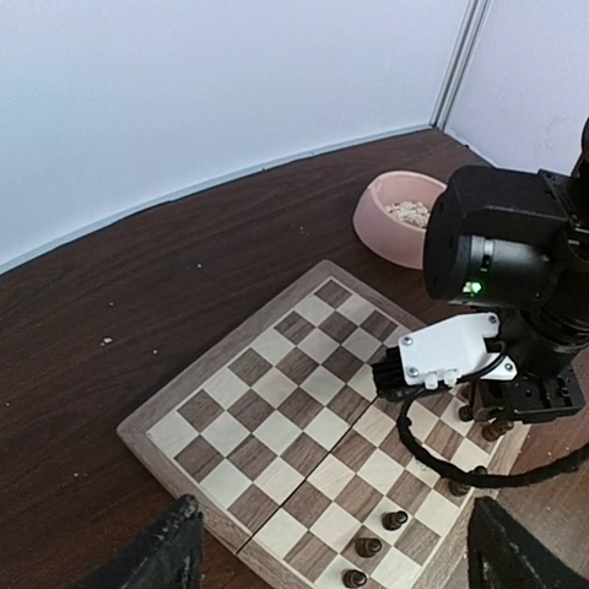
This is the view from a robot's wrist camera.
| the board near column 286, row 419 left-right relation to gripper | left |
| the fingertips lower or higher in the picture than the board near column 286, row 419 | lower |
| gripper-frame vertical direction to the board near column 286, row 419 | down |
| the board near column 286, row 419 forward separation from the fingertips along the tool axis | 207 millimetres |
